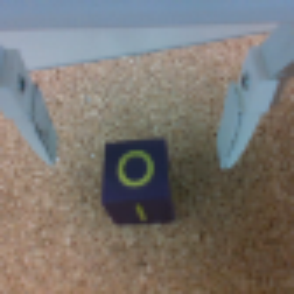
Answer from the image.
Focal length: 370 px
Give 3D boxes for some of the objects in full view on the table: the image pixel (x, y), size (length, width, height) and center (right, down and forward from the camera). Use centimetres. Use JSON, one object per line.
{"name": "dark purple cube", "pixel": [134, 183], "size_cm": [3.4, 3.4, 3.6], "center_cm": [-0.4, 2.1, 20.1]}

